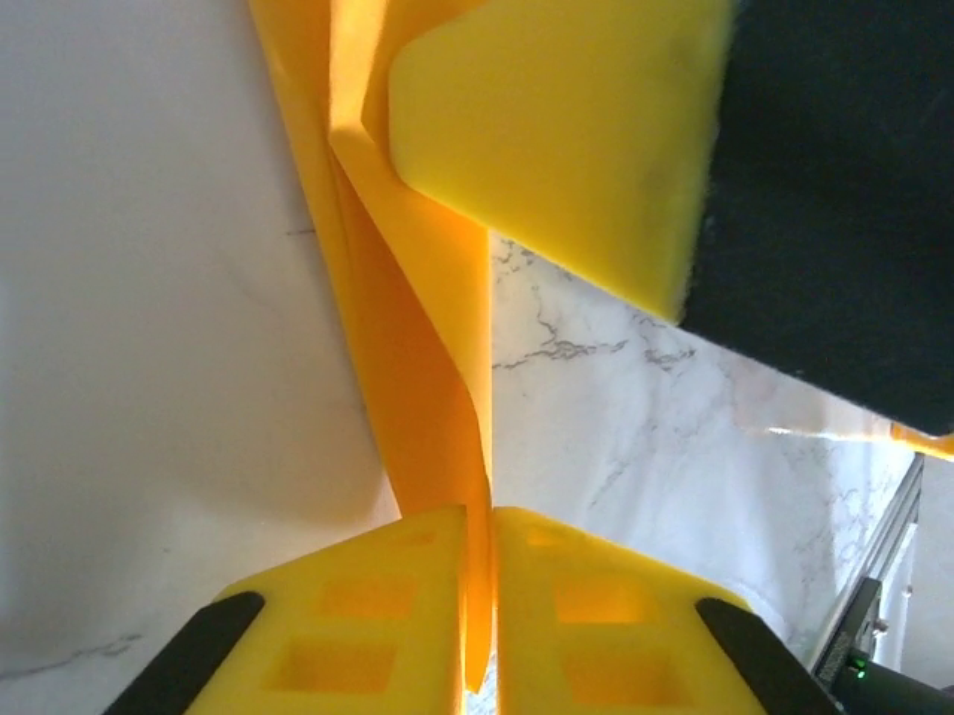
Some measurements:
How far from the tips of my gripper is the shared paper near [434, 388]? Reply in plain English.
The distance separating the shared paper near [434, 388] from the fingertips is 2.7 cm.

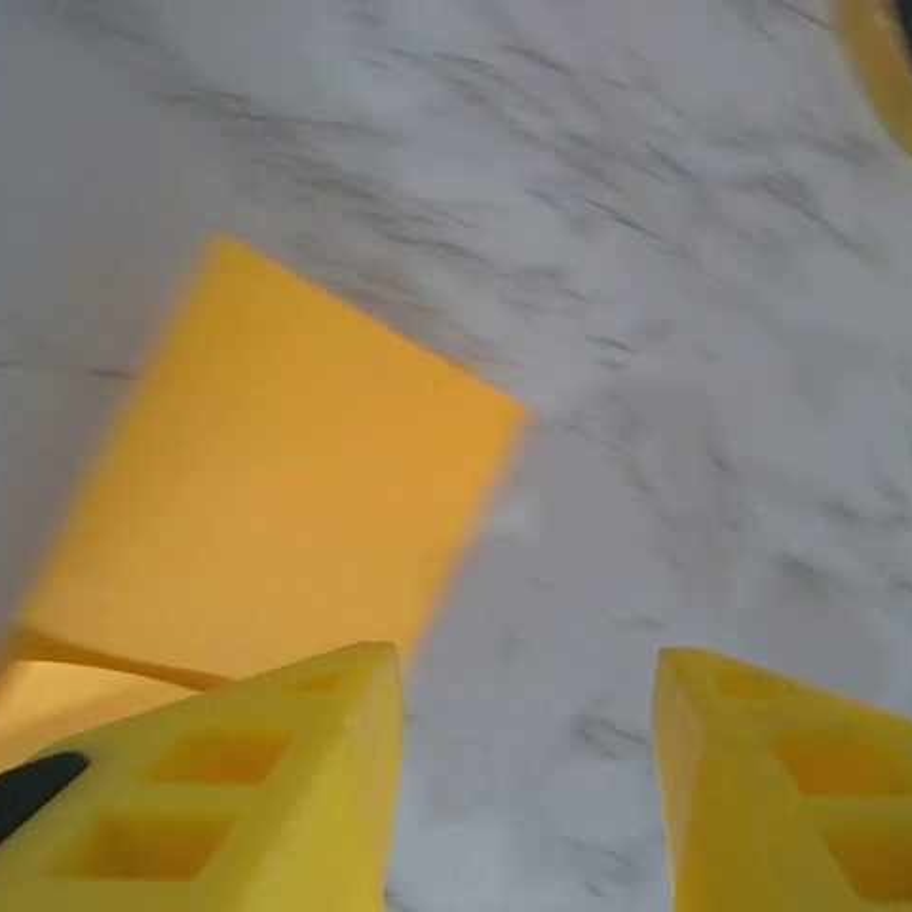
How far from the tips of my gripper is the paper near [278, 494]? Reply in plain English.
The distance separating the paper near [278, 494] from the fingertips is 11.6 cm.

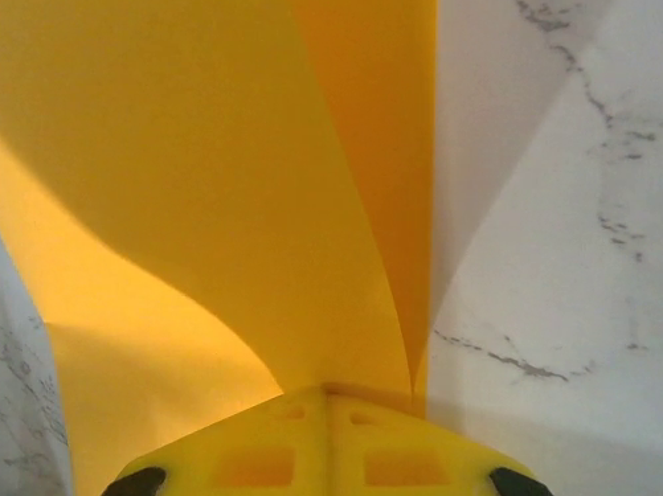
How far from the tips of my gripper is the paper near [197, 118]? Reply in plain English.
The distance separating the paper near [197, 118] from the fingertips is 5.6 cm.

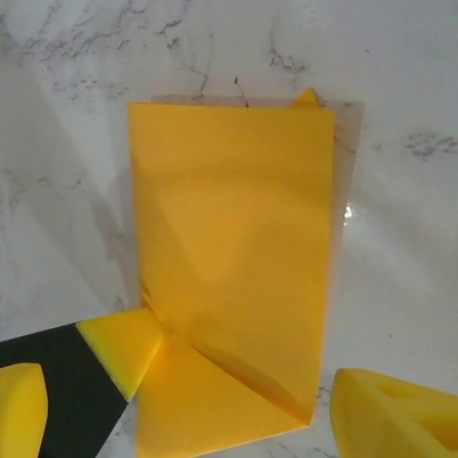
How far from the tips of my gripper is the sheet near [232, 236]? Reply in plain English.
The distance separating the sheet near [232, 236] from the fingertips is 7.4 cm.

